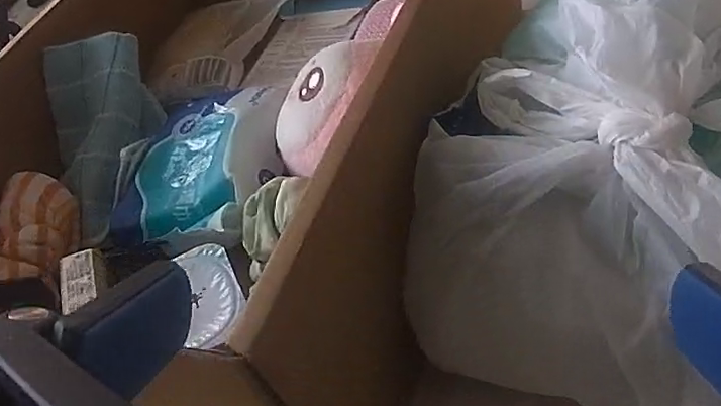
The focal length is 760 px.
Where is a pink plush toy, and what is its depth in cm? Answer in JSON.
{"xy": [324, 90], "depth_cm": 38.5}
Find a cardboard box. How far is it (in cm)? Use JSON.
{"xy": [313, 382], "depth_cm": 24.8}
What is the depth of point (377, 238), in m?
0.296
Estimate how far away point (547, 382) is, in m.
0.277
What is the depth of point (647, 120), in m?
0.281
